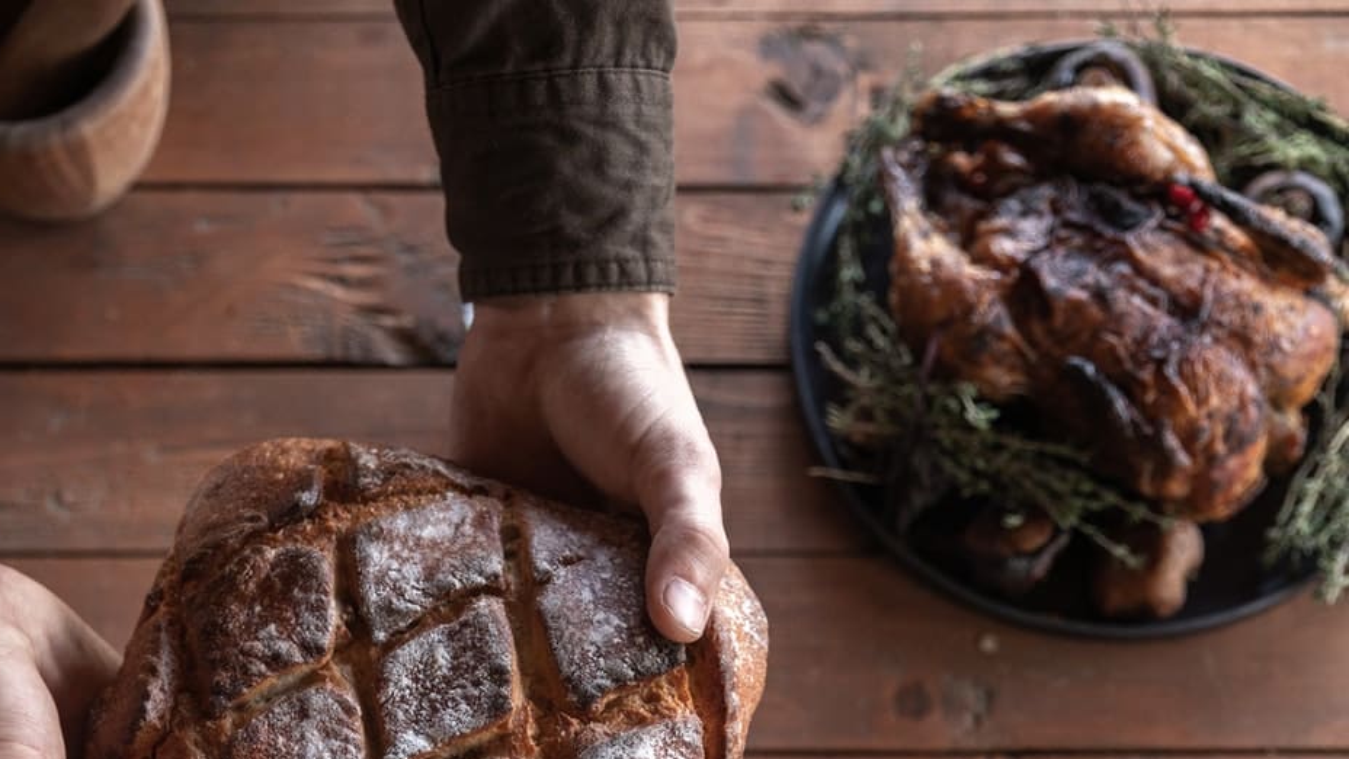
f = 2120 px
In the real world, how wide is the black plate near 1063,586 in inches?
Answer:
10.9
teleop here, will the roasted mushroom near 1153,572 fit between the pads at 3.2 inches open? True or false?
Answer:
true
Find the depth of the roasted mushroom near 1153,572. (Unit: inches)
Answer:
36.6
Distance of the black plate near 1063,586 from the lens in inches?
Answer:
37.8
